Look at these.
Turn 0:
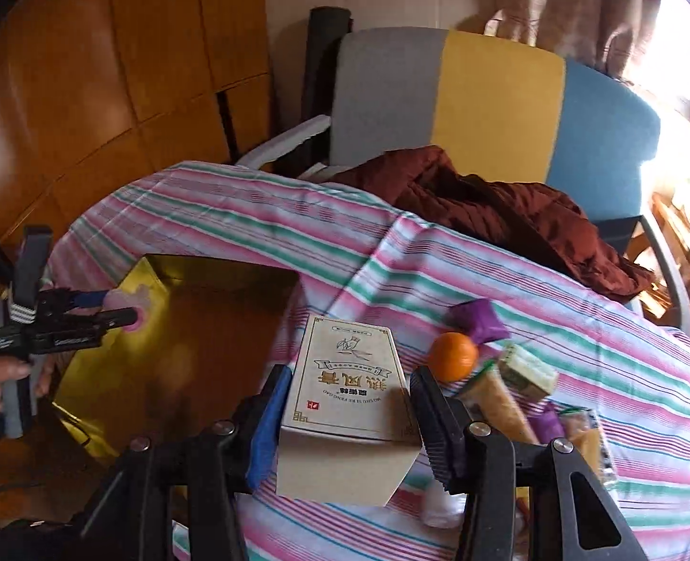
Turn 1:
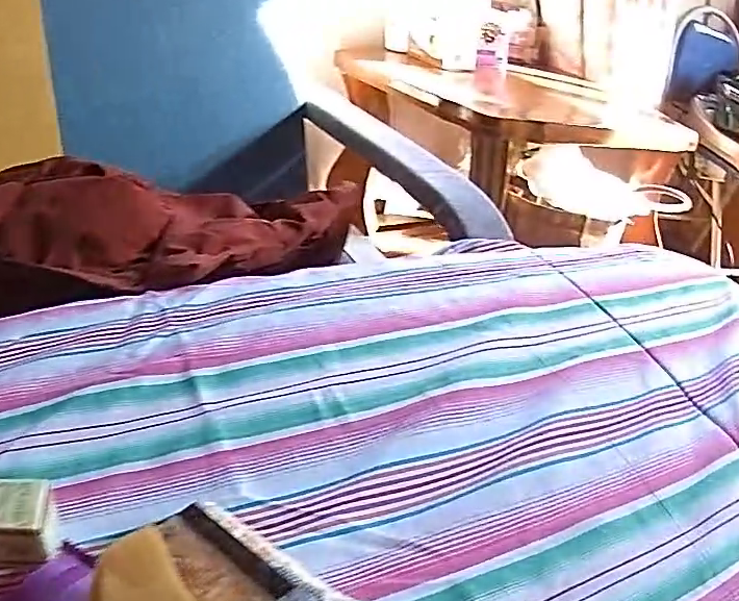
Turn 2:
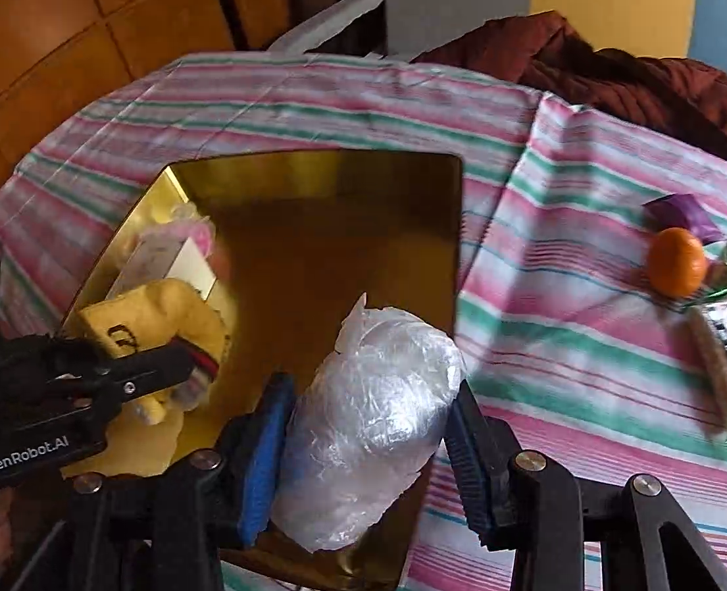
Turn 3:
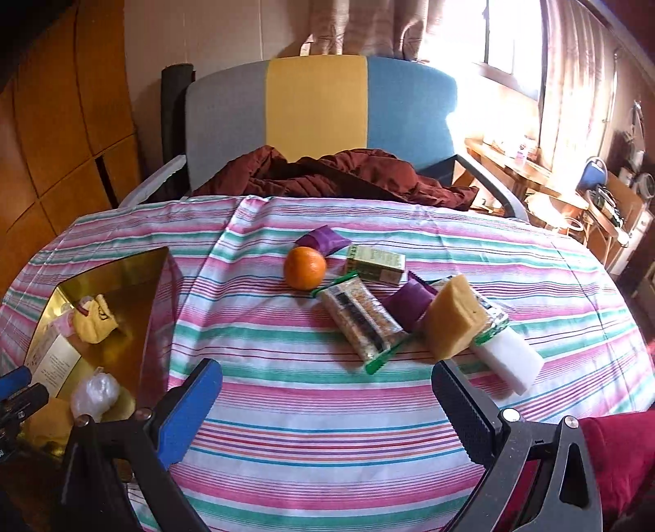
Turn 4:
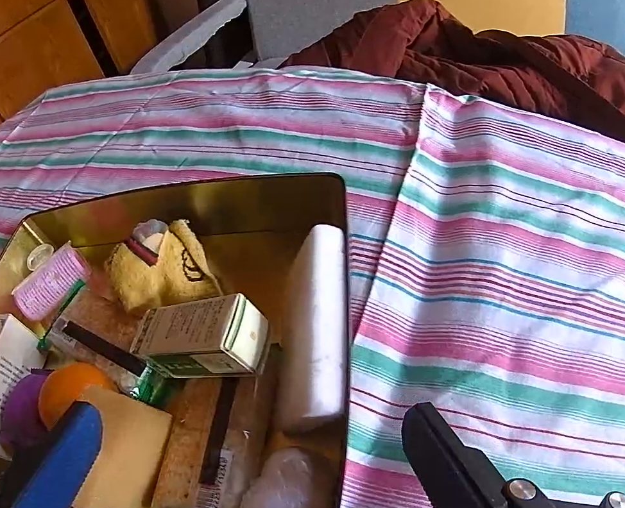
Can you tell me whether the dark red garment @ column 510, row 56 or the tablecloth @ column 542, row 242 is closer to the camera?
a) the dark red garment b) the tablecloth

b

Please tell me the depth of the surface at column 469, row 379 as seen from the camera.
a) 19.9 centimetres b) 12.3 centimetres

a

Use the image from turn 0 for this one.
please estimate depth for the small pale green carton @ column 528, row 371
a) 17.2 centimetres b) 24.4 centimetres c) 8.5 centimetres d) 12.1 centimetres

b

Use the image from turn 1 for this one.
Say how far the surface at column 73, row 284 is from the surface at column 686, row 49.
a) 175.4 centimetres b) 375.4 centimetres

a

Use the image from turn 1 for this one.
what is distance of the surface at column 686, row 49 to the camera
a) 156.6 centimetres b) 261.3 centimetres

a

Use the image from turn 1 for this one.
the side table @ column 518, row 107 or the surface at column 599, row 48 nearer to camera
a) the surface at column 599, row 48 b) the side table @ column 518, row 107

b

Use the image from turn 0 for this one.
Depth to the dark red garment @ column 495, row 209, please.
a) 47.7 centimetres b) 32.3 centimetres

a

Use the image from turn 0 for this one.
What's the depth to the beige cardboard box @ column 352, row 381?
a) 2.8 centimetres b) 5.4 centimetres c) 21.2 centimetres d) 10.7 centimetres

d

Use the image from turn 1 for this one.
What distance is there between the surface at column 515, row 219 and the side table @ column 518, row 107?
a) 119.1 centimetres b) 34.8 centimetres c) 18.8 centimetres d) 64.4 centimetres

c

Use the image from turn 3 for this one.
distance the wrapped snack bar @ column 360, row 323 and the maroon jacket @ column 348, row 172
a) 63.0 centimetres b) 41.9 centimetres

b

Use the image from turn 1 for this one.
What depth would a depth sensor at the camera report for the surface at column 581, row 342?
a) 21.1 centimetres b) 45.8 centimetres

b

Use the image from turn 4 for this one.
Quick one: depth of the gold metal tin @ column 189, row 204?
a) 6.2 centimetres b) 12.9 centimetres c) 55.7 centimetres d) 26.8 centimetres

d

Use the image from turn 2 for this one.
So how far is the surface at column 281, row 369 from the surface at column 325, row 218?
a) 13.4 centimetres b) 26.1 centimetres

a

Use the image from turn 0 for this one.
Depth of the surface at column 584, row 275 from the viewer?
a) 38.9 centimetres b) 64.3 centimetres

a

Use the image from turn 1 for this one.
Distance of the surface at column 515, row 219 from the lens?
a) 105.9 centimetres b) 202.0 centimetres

a

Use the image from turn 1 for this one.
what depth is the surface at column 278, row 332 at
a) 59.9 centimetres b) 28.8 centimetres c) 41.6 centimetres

c

